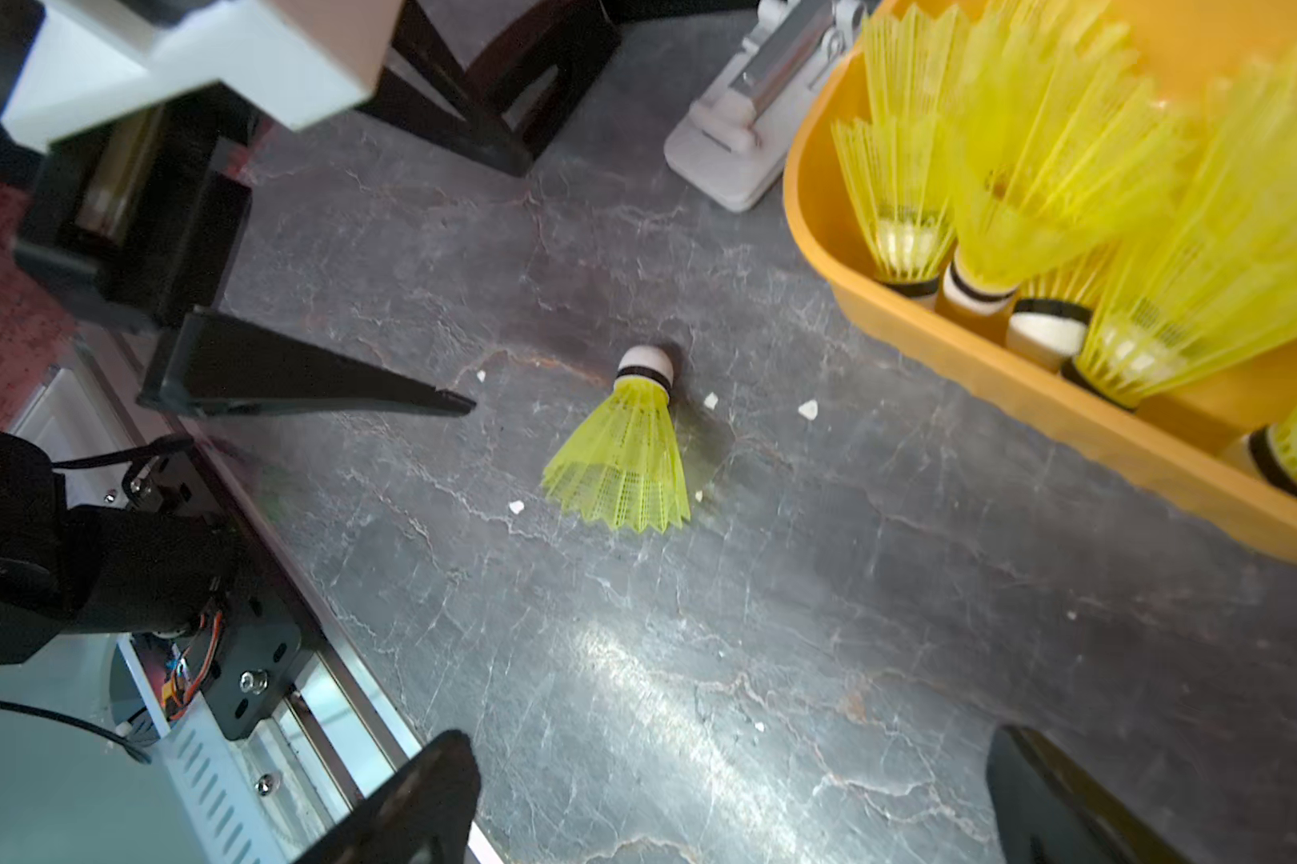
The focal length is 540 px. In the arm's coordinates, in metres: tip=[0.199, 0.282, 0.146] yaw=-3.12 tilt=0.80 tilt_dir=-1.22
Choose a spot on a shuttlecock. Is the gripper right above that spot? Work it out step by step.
Shuttlecock: pixel (629, 443)
Spot straight below the gripper: (839, 689)
Error right in the picture ≈ -0.076 m
Error up in the picture ≈ 0.091 m
Picture right, in the arm's axes = (cos(yaw), sin(yaw)) = (cos(-3.12), sin(-3.12)) = (-1.000, -0.022)
Picture up, in the arm's axes = (-sin(yaw), cos(yaw)) = (0.022, -1.000)
Move = error right · picture right + error up · picture up = -0.076 · (-1.000, -0.022) + 0.091 · (0.022, -1.000) = (0.078, -0.089) m
New position = tip + move = (0.199, 0.282) + (0.078, -0.089) = (0.277, 0.193) m
Distance to move = √(0.078² + (-0.089)²) = 0.118 m
Lined up (within 0.02 m)? 0.118 ≥ 0.02, so no
